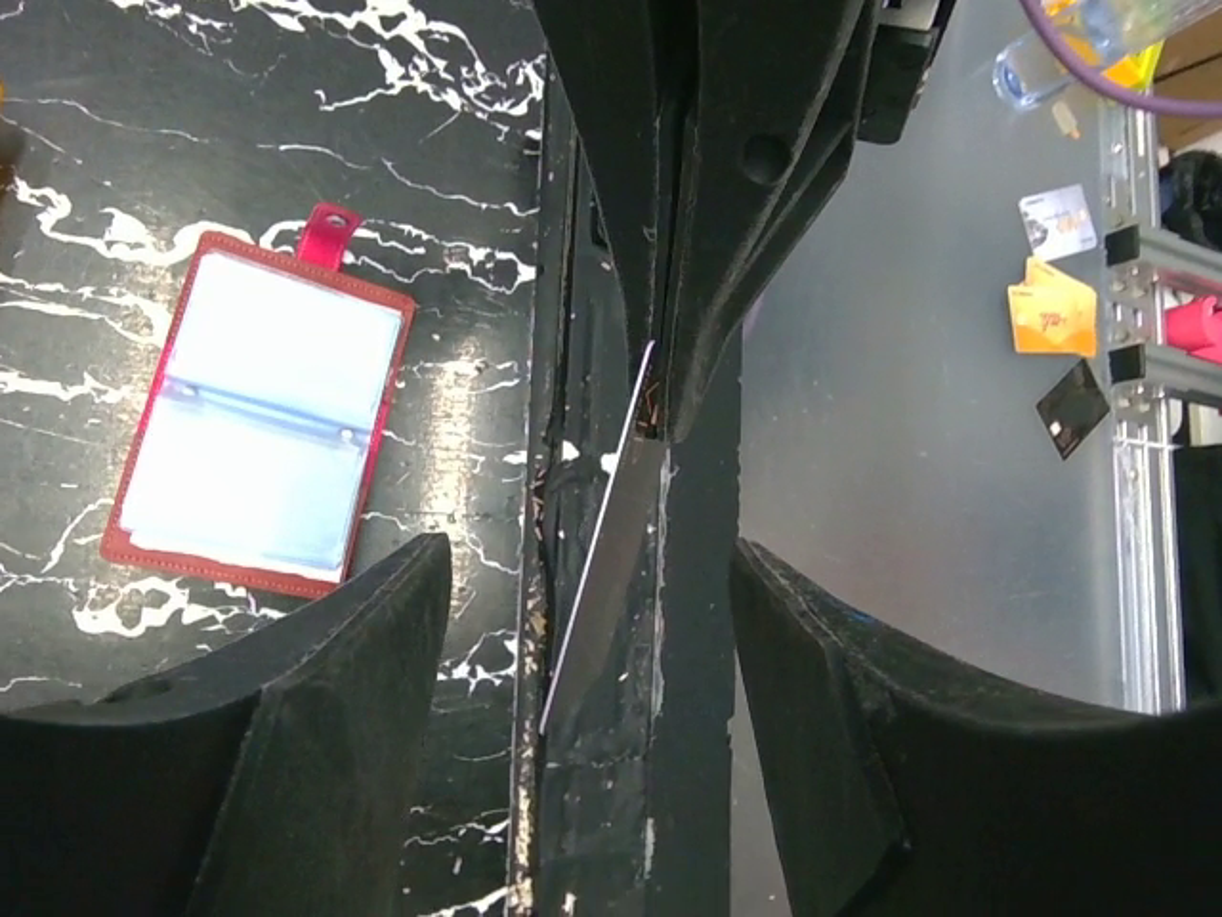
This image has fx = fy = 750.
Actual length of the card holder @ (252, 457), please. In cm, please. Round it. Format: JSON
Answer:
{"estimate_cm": 16}
